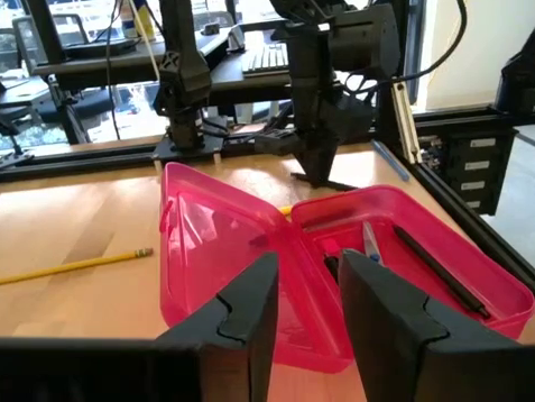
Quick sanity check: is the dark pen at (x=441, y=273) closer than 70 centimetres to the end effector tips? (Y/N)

Y

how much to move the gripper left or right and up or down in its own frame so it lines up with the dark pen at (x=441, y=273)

15.5 centimetres right / 12.4 centimetres down

